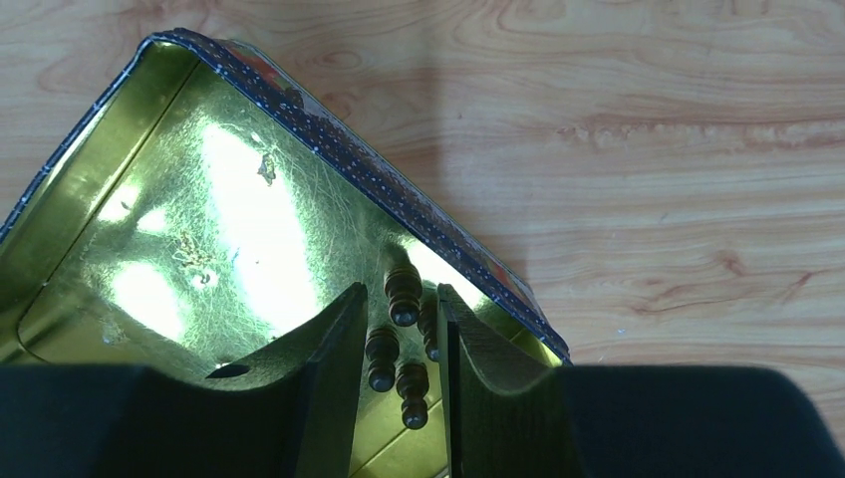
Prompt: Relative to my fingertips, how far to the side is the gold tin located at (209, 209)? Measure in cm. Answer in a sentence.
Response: The lateral offset of the gold tin located at (209, 209) from the gripper fingertips is 7.7 cm to the left.

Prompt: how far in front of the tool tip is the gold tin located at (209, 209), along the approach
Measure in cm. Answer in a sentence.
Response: The gold tin located at (209, 209) lies ahead of the gripper tips, along the gripper axis, by 3.5 cm.

